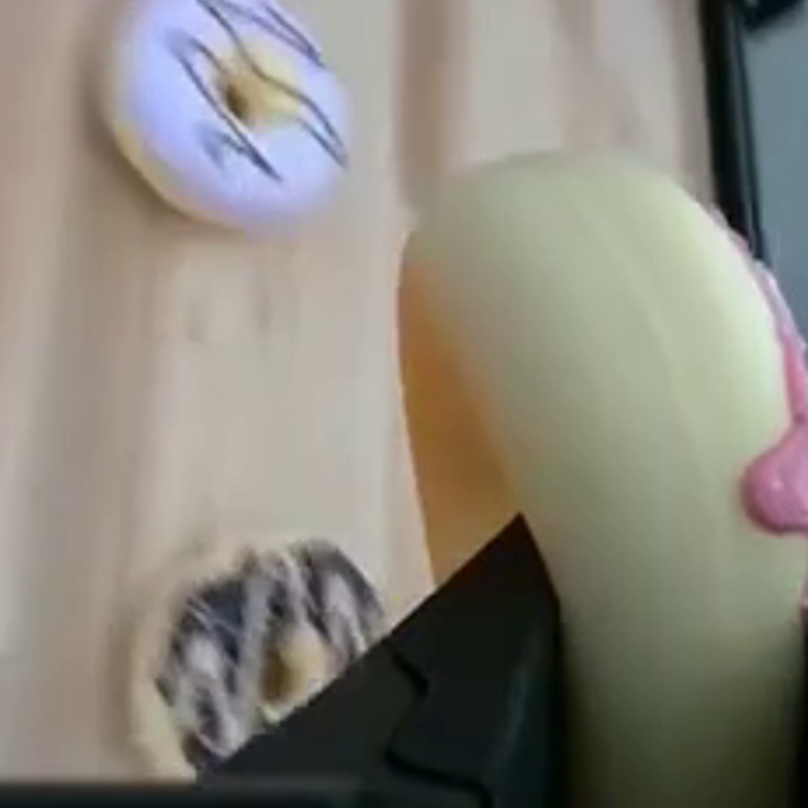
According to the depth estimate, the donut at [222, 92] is 14.3 in from the camera.
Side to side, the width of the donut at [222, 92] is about 3.3 in.
